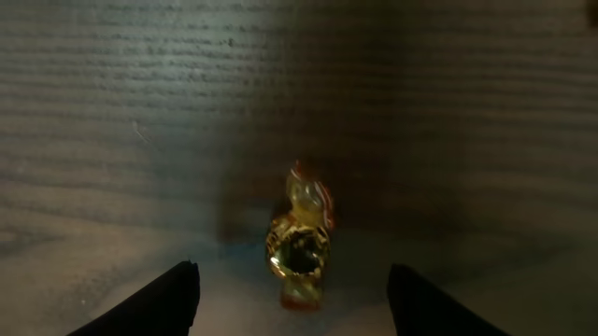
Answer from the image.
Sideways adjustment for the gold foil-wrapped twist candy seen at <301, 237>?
right by 0.001 meters
